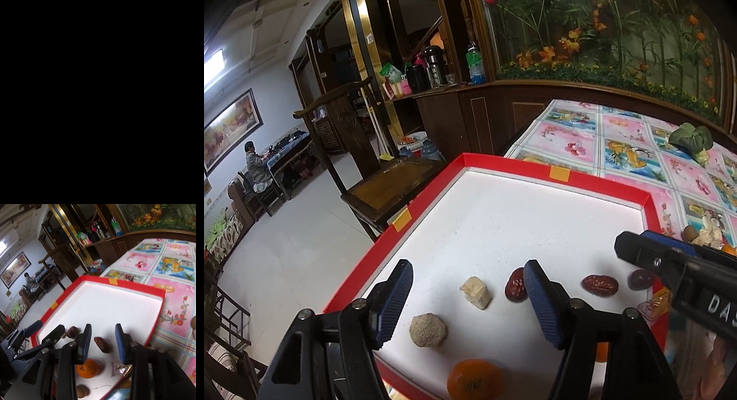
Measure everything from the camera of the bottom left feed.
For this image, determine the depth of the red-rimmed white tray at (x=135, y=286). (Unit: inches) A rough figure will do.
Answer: Its depth is about 7 inches.
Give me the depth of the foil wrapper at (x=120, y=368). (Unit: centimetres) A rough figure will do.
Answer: Approximately 9 centimetres.
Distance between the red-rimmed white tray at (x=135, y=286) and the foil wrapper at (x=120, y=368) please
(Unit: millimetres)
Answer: Just about 151 millimetres.
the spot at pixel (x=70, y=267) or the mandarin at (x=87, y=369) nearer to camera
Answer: That's the mandarin at (x=87, y=369).
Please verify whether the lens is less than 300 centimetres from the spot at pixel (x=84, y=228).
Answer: yes
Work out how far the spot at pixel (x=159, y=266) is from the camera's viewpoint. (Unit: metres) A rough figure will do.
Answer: Roughly 0.22 metres from the viewpoint.
